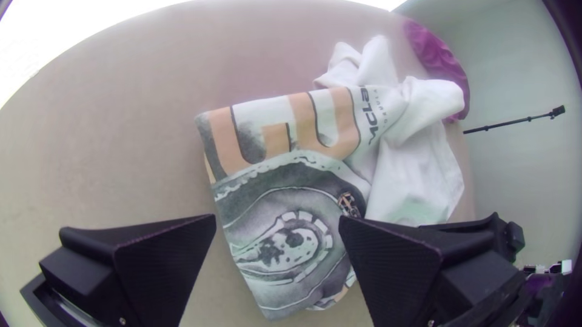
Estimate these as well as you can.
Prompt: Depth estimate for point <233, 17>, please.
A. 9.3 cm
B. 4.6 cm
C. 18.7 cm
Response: C

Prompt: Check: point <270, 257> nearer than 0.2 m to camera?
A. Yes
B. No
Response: A

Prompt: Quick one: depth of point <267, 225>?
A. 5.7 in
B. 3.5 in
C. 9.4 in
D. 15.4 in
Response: A

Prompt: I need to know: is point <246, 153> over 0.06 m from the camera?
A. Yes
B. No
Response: A

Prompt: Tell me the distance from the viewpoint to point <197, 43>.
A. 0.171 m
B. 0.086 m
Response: A

